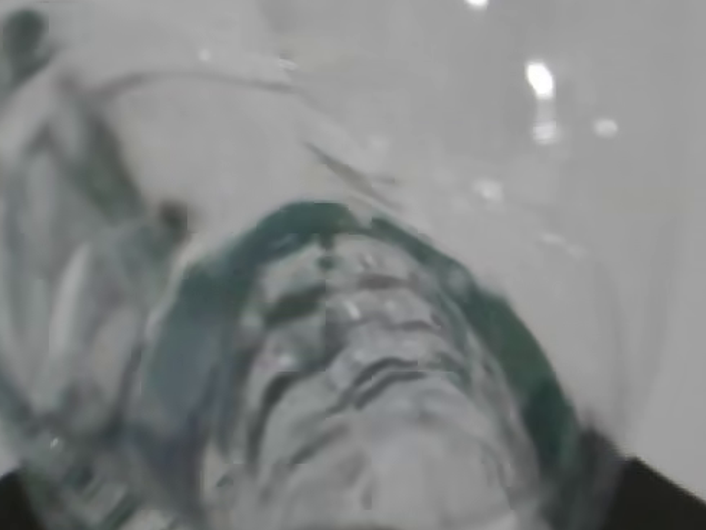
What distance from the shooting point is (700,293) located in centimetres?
39.9

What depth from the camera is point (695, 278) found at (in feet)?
1.313

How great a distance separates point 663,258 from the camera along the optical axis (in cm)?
37.1

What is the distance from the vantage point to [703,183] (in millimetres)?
398

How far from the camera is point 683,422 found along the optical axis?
39.9 cm
